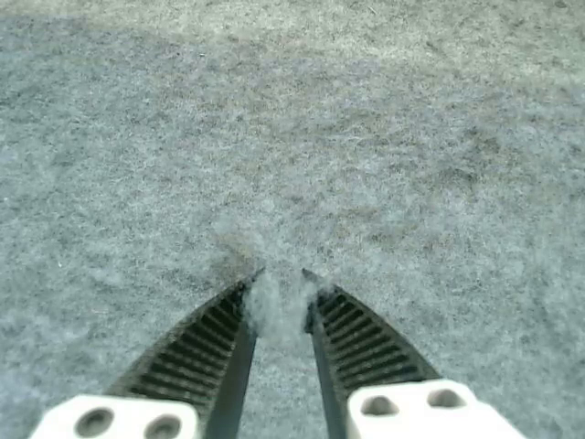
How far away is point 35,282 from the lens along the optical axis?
16.1 centimetres

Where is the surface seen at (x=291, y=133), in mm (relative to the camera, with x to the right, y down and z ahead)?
(-1, -40, 193)

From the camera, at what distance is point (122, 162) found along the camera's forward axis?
18.3cm

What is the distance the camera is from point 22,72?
7.79 inches

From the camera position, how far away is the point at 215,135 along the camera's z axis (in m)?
0.191

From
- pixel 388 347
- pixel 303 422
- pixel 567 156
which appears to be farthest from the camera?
pixel 567 156

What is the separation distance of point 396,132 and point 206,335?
5.42 inches

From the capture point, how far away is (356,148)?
0.630ft

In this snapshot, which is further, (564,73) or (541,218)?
(564,73)

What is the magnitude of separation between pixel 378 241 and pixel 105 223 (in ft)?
0.376

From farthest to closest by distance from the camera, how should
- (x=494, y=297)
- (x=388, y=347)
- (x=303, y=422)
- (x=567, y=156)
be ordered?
1. (x=567, y=156)
2. (x=494, y=297)
3. (x=303, y=422)
4. (x=388, y=347)

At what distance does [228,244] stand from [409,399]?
110 millimetres

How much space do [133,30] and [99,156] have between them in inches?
2.92

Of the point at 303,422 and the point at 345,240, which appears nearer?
the point at 303,422

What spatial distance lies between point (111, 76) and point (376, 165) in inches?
5.25

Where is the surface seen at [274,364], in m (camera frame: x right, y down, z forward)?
(-0.007, 0.055, 0.154)

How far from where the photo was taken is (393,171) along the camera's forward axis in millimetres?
188

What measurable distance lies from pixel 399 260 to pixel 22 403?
0.150m

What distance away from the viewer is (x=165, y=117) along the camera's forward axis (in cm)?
19.3

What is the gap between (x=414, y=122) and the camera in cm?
20.0

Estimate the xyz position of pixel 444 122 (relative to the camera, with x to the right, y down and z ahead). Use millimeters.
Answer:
(74, -47, 201)

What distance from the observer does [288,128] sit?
7.65 inches

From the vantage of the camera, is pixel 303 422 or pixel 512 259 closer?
pixel 303 422
